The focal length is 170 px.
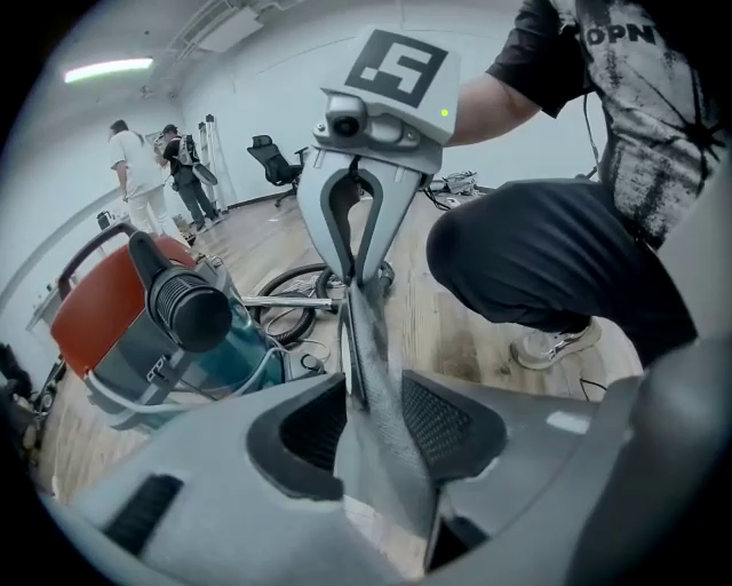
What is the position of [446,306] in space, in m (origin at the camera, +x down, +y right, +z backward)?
(0.053, 0.249, -0.554)

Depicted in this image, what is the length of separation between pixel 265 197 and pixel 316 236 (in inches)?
139.26

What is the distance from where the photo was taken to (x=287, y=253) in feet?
3.100

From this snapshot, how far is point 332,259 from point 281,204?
256.4 centimetres

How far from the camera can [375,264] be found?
0.135 meters

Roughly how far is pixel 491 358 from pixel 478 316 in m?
0.151

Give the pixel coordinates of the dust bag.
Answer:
(372, 377)

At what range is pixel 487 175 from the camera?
1.760 m

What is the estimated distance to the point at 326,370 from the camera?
429mm

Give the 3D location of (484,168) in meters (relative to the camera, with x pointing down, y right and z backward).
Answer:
(-1.570, 1.438, -1.717)

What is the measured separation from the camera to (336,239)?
0.141m

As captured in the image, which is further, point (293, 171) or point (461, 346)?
point (293, 171)

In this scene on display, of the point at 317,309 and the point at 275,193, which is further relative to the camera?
the point at 275,193

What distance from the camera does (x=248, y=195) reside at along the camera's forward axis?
2639 millimetres

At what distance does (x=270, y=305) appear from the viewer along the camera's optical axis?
547 mm

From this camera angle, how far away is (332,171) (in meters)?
0.121

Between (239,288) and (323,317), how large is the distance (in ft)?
1.750

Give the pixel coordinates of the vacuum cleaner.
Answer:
(137,333)

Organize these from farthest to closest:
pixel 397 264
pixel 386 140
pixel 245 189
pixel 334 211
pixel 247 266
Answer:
pixel 245 189
pixel 247 266
pixel 397 264
pixel 334 211
pixel 386 140
